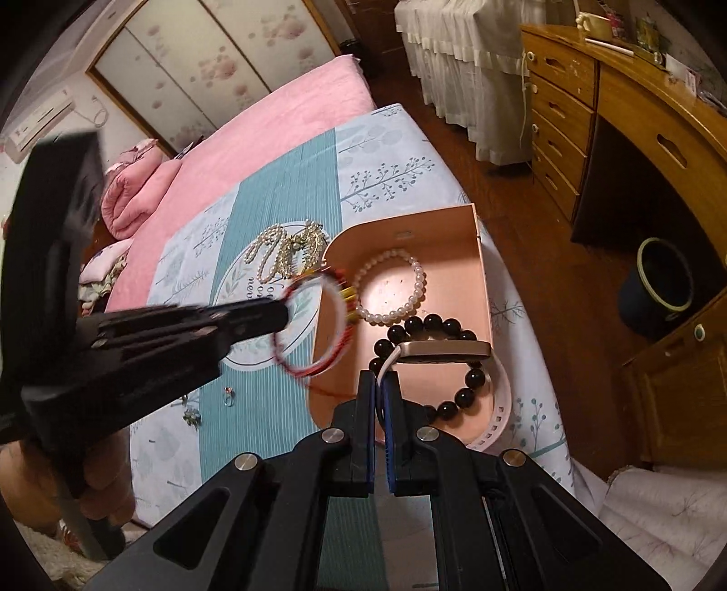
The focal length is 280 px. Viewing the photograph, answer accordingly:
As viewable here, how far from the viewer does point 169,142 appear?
6.482 ft

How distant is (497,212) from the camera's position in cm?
101.0

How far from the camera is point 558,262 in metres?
0.841

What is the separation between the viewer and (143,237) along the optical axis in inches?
46.12

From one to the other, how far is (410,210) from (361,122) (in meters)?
0.276

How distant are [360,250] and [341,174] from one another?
17.9 cm

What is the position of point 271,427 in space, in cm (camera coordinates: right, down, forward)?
(-10.2, 11.2, 24.4)

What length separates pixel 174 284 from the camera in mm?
445

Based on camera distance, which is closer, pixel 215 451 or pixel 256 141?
pixel 215 451

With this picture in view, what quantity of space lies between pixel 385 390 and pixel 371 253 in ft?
0.591

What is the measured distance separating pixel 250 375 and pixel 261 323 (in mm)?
173

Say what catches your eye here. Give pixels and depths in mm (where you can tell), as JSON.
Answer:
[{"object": "black bead bracelet", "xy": [436, 327]}, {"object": "white pearl bracelet", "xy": [395, 290]}, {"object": "pink wristband", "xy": [448, 350], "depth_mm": 116}]

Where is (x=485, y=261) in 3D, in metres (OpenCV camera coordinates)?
(0.099, -0.047, 0.233)

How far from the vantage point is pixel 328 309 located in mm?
227

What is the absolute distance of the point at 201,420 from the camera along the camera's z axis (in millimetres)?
283

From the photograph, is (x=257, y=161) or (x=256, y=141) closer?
(x=257, y=161)

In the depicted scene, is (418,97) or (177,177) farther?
(418,97)

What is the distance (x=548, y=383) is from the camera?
17.6 cm
